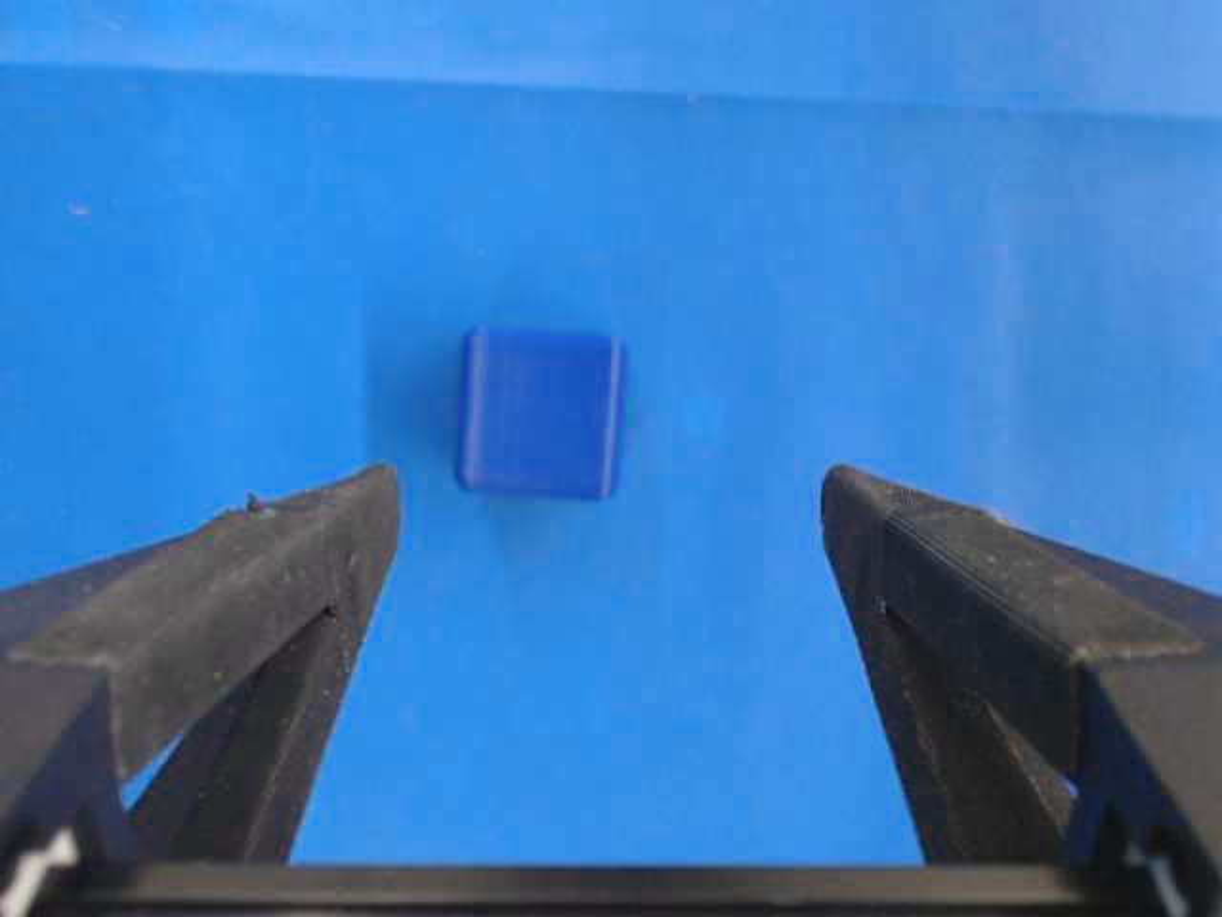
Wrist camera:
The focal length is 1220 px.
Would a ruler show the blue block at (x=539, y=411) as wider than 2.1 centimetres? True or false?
true

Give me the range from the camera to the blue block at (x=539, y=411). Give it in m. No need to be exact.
Its depth is about 0.30 metres.

